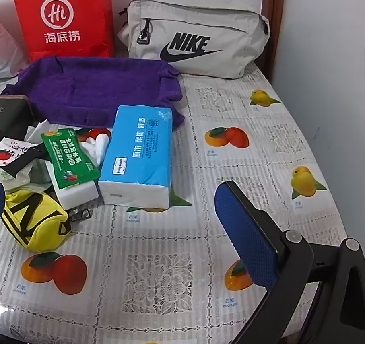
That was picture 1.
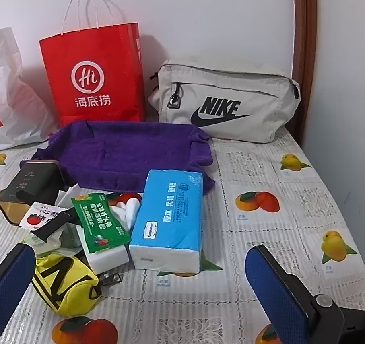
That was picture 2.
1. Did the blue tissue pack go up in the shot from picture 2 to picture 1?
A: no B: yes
B: yes
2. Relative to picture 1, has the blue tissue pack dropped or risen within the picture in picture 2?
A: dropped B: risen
A: dropped
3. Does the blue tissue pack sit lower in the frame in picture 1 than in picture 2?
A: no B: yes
A: no
